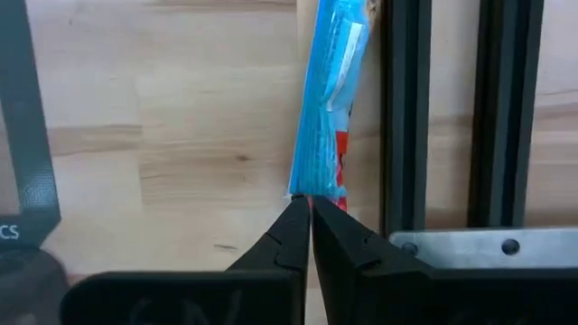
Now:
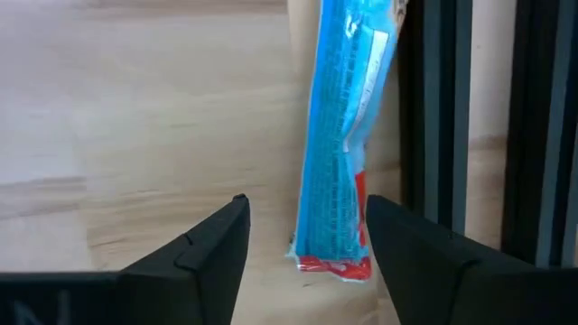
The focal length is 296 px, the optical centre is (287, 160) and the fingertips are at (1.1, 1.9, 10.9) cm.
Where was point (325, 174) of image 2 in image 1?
[312, 126]
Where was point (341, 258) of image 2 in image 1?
[322, 194]
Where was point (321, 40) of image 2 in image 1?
[316, 28]
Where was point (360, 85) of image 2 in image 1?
[340, 60]
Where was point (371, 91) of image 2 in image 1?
[349, 65]
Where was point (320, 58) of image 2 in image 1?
[314, 41]
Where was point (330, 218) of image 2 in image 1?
[314, 160]
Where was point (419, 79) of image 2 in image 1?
[390, 61]
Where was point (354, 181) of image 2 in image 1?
[334, 134]
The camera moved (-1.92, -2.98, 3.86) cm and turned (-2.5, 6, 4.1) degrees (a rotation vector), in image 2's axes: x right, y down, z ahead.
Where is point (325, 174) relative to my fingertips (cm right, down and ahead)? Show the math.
Same point in image 1: (312, 126)
Lens distortion: small
Corrected for the turn = (312, 126) rotated by (2.5, -6, -4.1) degrees = (278, 112)
Parallax in y = 112 - 174 = -62 px
Pixels from centre = 112 - 160 = -48 px
Depth = (focal length * move down - pixels from centre * move ahead) / parallax = (296 * (-2.98) - (-48) * 3.86) / (-62) = (-882.08 - (-185.28)) / (-62) = -696.8 / (-62) = 11.2 cm
Right of the camera = (x - centre x) * depth / focal length = (325 - 287) * 11.2 / 296 = 1.4 cm
Down from the camera = (y - centre y) * depth / focal length = (174 - 160) * 11.2 / 296 = 0.5 cm
From the fingertips = (right, down, depth) - fingertips = (1.4, 0.5, 11.2) - (1.1, 1.9, 10.9) = (0.3, -1.4, 0.3) cm
Between the fingers? maybe
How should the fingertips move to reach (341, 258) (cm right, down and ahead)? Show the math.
Same point in image 1: (322, 194)
Lens distortion: small
Corrected for the turn = (322, 194) rotated by (2.5, -6, -4.1) degrees = (293, 179)
Parallax in y = 179 - 258 = -79 px
Pixels from centre = 179 - 160 = 19 px
Depth = (focal length * move down - pixels from centre * move ahead) / parallax = (296 * (-2.98) - 19 * 3.86) / (-79) = (-882.08 - 73.34) / (-79) = -955.42 / (-79) = 12.1 cm
Right of the camera = (x - centre x) * depth / focal length = (341 - 287) * 12.1 / 296 = 2.2 cm
Down from the camera = (y - centre y) * depth / focal length = (258 - 160) * 12.1 / 296 = 4.0 cm
From the fingertips = (right, down, depth) - fingertips = (2.2, 4.0, 12.1) - (1.1, 1.9, 10.9) = (1.1, 2.1, 1.2) cm
Between the fingers? no
